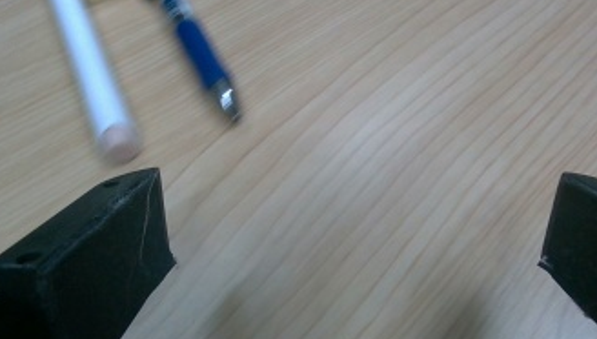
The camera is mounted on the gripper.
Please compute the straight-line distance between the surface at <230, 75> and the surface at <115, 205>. 9.9 cm
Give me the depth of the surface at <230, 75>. 16.2 cm
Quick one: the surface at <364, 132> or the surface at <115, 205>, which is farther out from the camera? The surface at <364, 132>
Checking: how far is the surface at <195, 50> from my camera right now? 15.8 cm
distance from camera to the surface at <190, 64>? 16.7 cm
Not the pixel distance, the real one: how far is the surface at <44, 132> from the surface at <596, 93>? 21.1 cm
